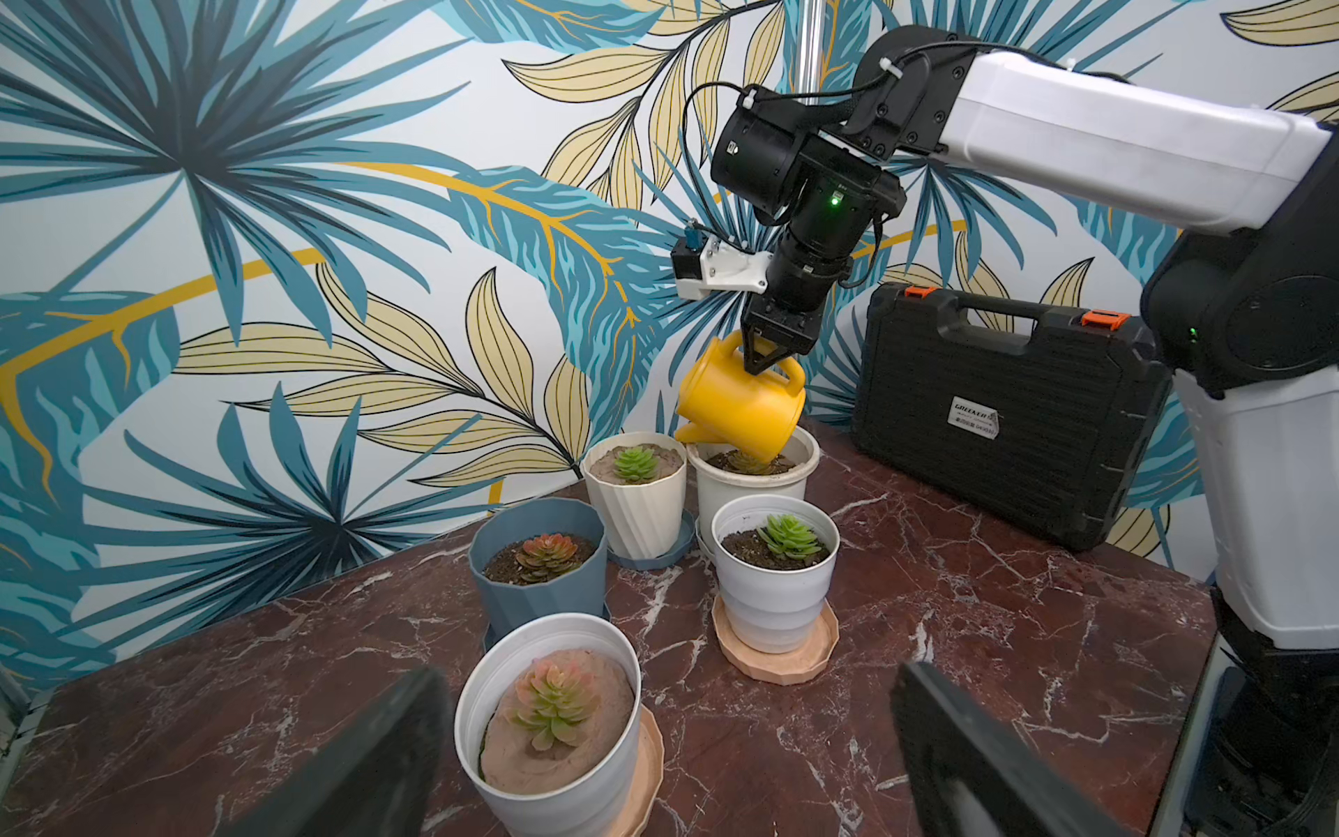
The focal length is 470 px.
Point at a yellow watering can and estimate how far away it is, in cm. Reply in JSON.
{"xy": [741, 408], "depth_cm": 50.1}
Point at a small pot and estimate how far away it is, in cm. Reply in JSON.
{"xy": [774, 600], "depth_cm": 44.7}
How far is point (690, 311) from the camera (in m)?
0.90
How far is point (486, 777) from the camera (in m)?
0.32
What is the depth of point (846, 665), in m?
0.49
